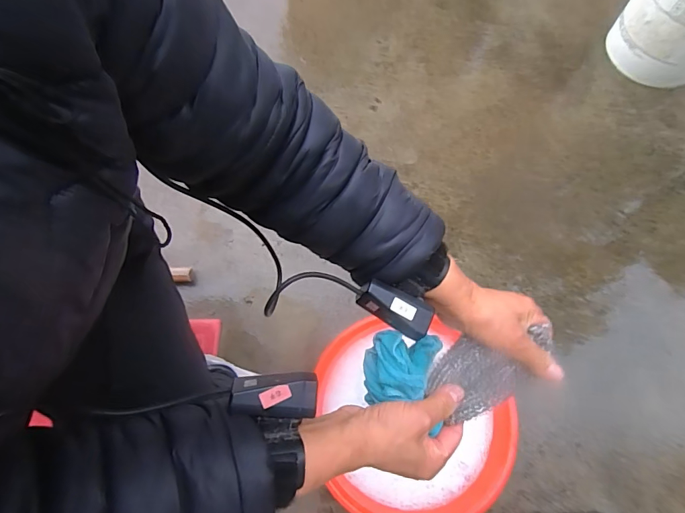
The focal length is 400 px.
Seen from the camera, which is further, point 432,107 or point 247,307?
point 432,107

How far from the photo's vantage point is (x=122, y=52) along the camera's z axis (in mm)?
185

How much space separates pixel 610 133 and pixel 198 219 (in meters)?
1.07

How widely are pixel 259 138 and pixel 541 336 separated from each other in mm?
322

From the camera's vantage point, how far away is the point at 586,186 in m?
1.01

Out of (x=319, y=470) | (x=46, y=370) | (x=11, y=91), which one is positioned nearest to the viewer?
(x=11, y=91)

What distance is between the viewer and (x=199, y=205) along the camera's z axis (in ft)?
3.12

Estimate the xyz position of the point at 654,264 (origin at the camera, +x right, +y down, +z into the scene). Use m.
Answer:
(0.718, 0.018, 0.928)

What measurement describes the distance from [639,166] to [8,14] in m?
1.26

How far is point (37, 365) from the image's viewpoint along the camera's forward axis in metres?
0.19

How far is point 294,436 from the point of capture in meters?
0.32

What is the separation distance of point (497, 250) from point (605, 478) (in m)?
0.49

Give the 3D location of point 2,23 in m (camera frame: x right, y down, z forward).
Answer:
(-0.107, -0.073, 0.127)

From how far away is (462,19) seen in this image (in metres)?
1.24

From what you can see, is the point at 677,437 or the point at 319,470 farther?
the point at 677,437

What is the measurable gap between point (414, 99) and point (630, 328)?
750 mm

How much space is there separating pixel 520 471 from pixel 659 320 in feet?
1.51

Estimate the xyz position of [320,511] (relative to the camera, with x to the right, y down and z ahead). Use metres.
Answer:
(-0.041, 0.474, 0.749)

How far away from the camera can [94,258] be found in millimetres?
199

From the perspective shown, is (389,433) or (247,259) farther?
(247,259)

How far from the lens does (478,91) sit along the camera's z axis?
1127 mm

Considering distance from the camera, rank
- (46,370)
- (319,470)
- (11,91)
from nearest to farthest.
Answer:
(11,91) → (46,370) → (319,470)

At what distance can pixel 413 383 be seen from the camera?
0.36 m
